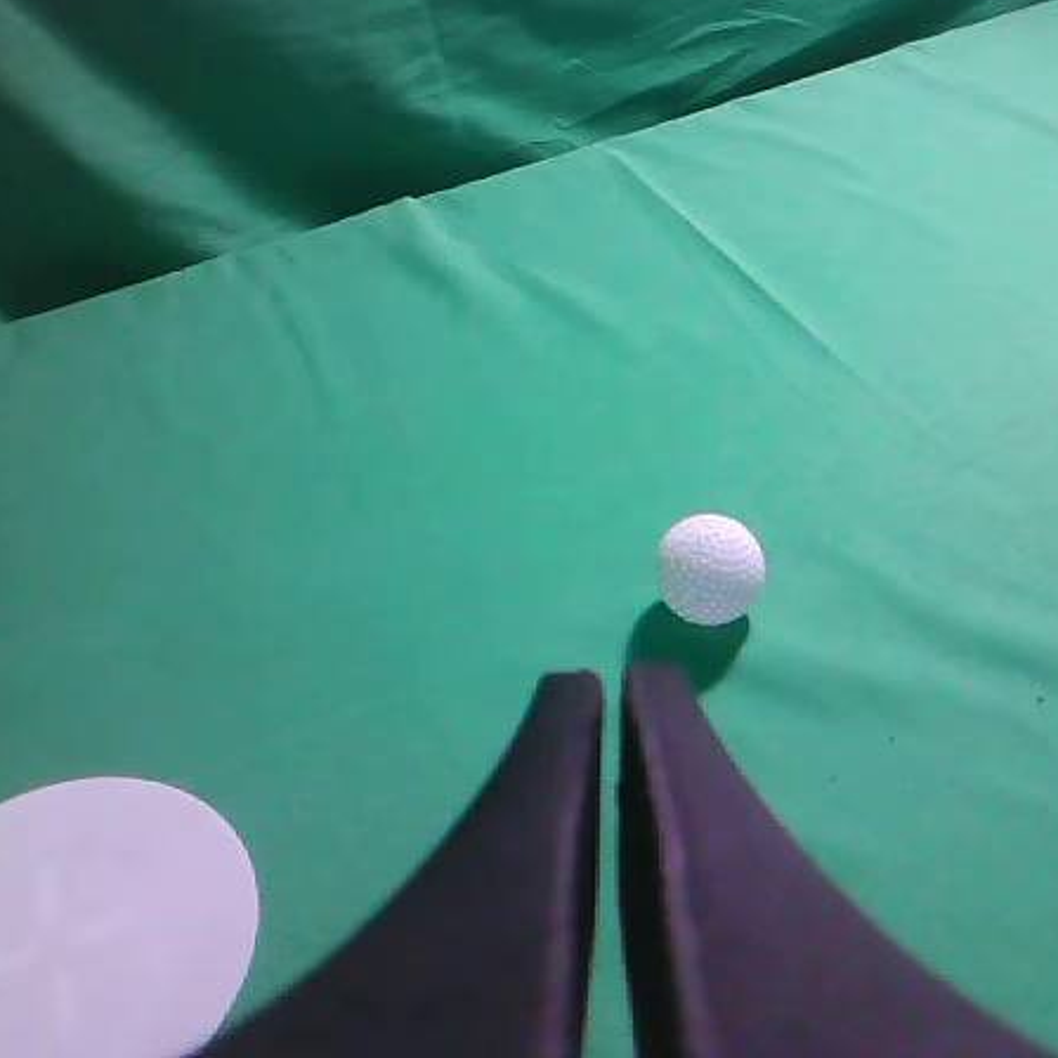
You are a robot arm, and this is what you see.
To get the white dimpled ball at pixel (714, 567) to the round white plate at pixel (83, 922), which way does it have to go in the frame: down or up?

Down

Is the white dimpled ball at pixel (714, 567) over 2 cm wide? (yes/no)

Yes

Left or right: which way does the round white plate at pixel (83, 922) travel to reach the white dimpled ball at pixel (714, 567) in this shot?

Right

